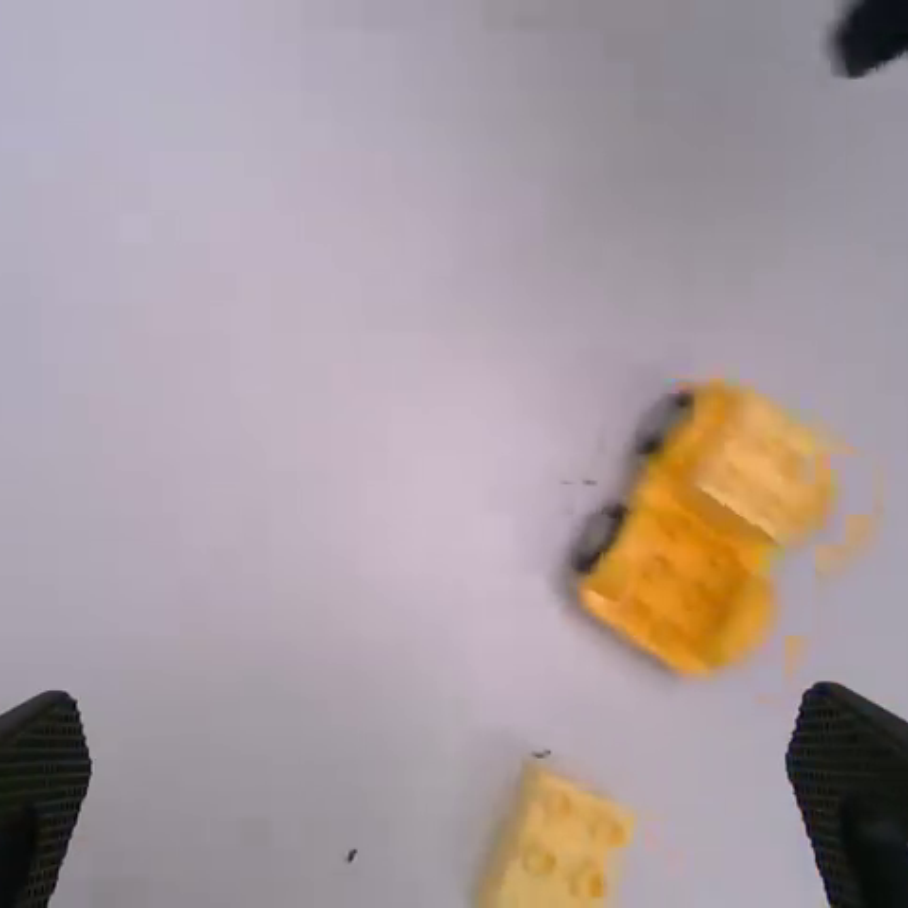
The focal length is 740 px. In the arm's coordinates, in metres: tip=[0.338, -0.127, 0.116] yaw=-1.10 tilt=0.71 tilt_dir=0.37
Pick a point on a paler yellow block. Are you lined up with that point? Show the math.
Paler yellow block: at (562, 840)
Spot straight below the gripper: (402, 683)
Gap right in the picture ~ 0.048 m
Gap up in the picture ~ -0.045 m
Picture right, in the arm's axes = (cos(yaw), sin(yaw)) = (cos(-1.10), sin(-1.10)) = (0.454, -0.891)
Picture up, in the arm's axes = (-sin(yaw), cos(yaw)) = (0.891, 0.454)
Move = gap right * picture right + gap up * picture up = 0.048 * (0.454, -0.891) + (-0.045) * (0.891, 0.454) = (-0.018, -0.063) m
Target = tip + move = (0.338, -0.127) + (-0.018, -0.063) = (0.320, -0.190) m
Distance to move = sqrt((-0.018)**2 + (-0.063)**2) = 0.066 m
Lined up (within 0.02 m)? 0.066 >= 0.02, so no
